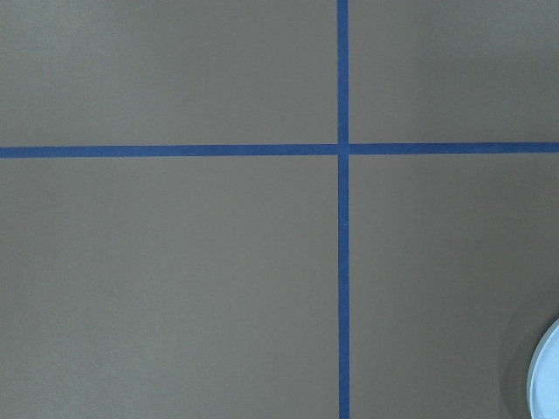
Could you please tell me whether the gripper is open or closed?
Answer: I can't tell, because no gripper is visible in the photo.
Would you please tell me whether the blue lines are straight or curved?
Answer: The blue lines are straight.
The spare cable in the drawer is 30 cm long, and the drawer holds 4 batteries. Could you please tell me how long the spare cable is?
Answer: 30 cm long.
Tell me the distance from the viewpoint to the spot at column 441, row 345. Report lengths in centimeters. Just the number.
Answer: 37.2
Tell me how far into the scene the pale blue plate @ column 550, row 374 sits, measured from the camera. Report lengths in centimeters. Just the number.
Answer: 36.6
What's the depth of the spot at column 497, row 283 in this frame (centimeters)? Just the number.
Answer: 37.0
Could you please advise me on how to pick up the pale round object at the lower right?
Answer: Please move the camera to the right first so the whole object is in view, then grasp it gently by its rim.
